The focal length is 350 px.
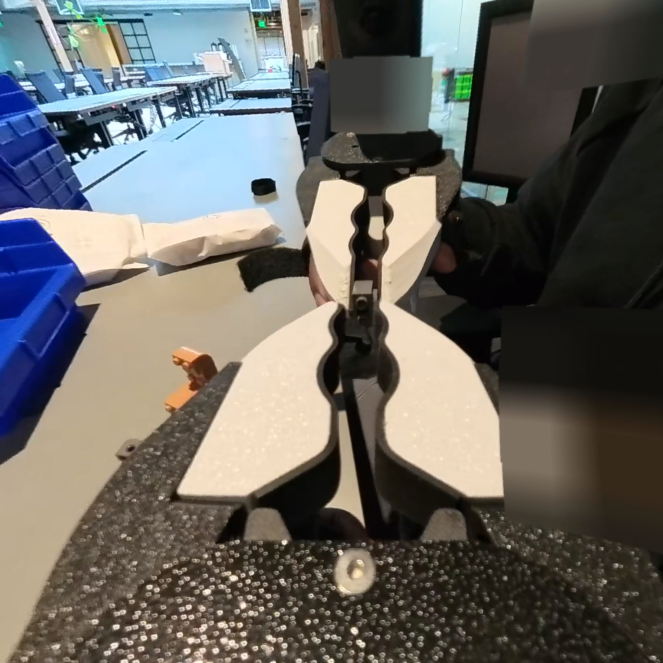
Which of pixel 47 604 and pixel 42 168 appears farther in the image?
pixel 42 168

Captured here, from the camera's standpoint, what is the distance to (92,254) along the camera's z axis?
468 mm

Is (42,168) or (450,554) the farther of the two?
(42,168)

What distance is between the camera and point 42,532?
0.224 m

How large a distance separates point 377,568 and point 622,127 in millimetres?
378

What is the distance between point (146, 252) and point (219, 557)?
520 mm

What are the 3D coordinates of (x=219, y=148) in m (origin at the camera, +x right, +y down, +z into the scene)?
(-0.422, -0.702, 1.380)

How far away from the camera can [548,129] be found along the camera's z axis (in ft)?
2.012

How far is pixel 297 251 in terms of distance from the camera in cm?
23.6

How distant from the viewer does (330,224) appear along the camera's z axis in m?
0.174

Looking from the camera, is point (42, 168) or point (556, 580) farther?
point (42, 168)

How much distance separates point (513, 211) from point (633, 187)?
164 mm

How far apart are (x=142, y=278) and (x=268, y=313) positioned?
0.668ft

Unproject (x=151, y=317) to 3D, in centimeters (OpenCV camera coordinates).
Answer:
(-19.8, -1.6, 40.6)

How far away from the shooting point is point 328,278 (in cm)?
15.7

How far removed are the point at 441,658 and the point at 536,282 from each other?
0.429m

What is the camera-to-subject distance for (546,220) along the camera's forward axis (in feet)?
1.180

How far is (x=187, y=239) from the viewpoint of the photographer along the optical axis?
0.478 m

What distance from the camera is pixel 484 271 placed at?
37.0cm

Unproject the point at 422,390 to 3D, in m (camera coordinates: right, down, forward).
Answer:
(0.023, 0.014, 0.084)

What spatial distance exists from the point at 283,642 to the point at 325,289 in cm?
12.9
